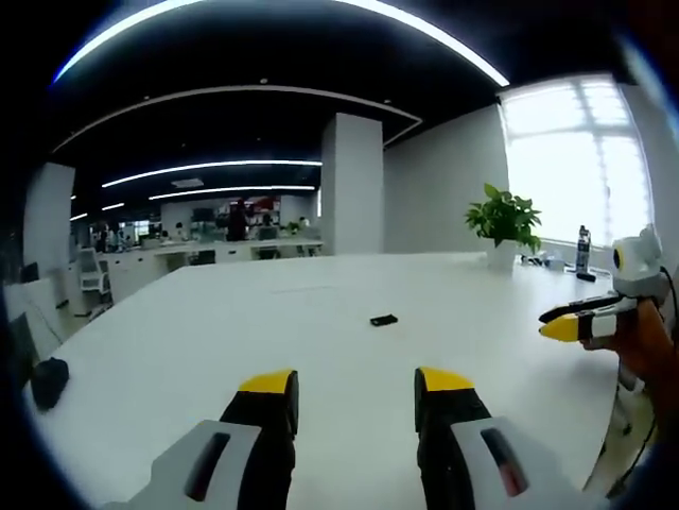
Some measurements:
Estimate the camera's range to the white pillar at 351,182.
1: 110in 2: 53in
1
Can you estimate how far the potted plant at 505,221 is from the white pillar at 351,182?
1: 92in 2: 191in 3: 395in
1
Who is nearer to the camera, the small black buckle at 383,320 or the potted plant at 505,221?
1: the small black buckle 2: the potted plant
1
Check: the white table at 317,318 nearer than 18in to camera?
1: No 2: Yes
2
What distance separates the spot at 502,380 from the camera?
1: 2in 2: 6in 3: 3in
2
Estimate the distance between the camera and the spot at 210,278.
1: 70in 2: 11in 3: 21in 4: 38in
3
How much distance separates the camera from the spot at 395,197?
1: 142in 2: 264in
1
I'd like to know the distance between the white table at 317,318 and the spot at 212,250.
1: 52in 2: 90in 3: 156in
2
